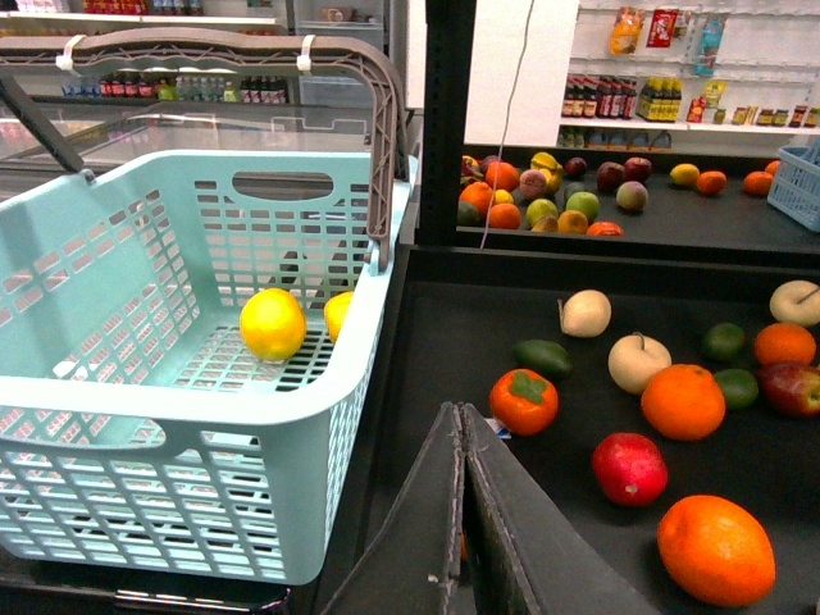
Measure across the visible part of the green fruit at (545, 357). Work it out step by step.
True size ≈ 8.6 cm
Endpoints: (515, 344), (571, 369)
Size in the image = √((571 − 515)² + (369 − 344)²) = 61 px
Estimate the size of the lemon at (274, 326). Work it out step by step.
True size ≈ 6.8 cm
Endpoints: (248, 300), (297, 349)
Size in the image = √((297 − 248)² + (349 − 300)²) = 69 px
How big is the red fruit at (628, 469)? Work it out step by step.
True size ≈ 7.0 cm
Endpoints: (600, 484), (660, 454)
Size in the image = √((660 − 600)² + (484 − 454)²) = 67 px
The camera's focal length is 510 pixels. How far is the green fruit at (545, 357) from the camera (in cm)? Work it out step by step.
Distance = focal length × true size / size in the image = 510 × 8.6 / 61 = 71.9 cm
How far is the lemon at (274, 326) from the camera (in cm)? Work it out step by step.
Distance = focal length × true size / size in the image = 510 × 6.8 / 69 = 50.3 cm
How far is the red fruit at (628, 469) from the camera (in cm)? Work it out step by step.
Distance = focal length × true size / size in the image = 510 × 7.0 / 67 = 53.3 cm
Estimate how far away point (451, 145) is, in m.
0.895
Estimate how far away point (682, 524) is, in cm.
47.4
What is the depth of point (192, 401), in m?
0.202
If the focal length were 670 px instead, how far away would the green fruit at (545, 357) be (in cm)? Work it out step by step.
Distance = focal length × true size / size in the image = 670 × 8.6 / 61 = 94.5 cm
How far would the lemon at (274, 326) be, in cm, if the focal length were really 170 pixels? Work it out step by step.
Distance = focal length × true size / size in the image = 170 × 6.8 / 69 = 16.8 cm
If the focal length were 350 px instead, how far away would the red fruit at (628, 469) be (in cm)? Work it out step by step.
Distance = focal length × true size / size in the image = 350 × 7.0 / 67 = 36.6 cm
